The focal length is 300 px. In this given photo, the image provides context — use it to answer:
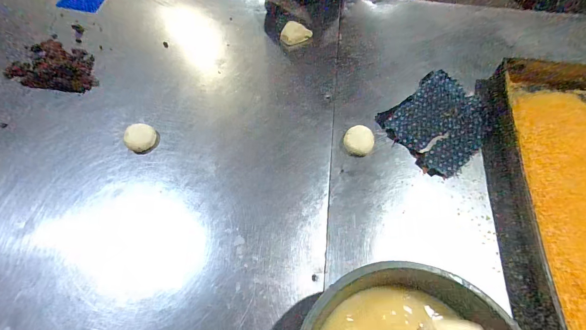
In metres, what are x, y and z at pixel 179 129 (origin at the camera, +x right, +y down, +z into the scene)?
(-0.265, -0.083, 0.707)

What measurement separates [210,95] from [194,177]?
23.1cm

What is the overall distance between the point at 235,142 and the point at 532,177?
633 millimetres

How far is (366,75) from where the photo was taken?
0.772 m

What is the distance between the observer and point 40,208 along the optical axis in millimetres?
625

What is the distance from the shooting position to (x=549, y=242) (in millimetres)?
558

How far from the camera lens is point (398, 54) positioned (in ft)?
2.657

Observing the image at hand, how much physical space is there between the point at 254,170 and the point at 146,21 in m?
0.612

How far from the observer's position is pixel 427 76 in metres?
0.758

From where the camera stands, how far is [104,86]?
2.590 ft

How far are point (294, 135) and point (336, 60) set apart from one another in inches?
10.23

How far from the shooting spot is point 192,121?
71.7cm

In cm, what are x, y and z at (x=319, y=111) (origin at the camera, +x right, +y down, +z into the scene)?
(6.3, -12.8, 72.8)

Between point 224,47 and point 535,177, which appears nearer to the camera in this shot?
point 535,177

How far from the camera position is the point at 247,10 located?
2.958 ft

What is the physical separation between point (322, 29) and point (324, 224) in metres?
0.543

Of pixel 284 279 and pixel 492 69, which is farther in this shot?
pixel 492 69

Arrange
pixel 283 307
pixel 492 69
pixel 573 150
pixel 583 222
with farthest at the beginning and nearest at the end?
pixel 492 69 > pixel 573 150 > pixel 583 222 > pixel 283 307

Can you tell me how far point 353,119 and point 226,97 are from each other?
31.5 centimetres

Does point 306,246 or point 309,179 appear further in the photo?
point 309,179

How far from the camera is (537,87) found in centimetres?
77.3

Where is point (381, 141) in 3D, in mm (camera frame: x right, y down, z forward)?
(197, -52, 673)

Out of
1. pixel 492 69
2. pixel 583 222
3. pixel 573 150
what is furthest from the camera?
pixel 492 69
